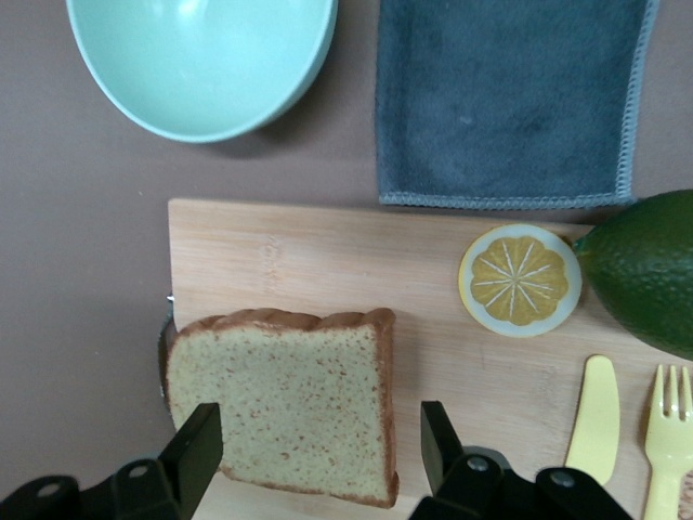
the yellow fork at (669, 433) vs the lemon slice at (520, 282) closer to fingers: the lemon slice
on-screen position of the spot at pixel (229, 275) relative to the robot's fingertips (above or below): above
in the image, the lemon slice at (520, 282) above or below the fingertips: above
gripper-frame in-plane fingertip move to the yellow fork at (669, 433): right 16.8 cm; down 2.9 cm
